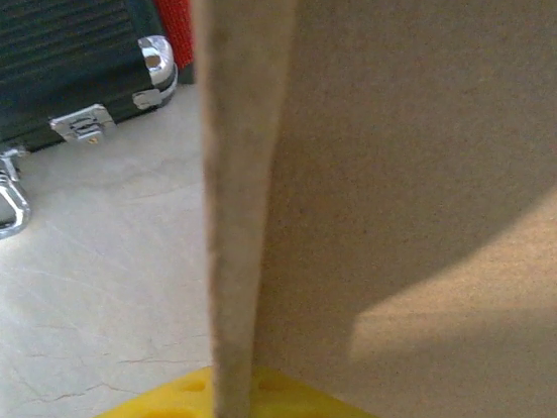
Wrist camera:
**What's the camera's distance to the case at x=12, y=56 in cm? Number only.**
16.8

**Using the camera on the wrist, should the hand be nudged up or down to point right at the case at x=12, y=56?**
up

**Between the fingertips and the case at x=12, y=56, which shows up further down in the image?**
the fingertips

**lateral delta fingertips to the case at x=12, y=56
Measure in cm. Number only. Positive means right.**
-9.3

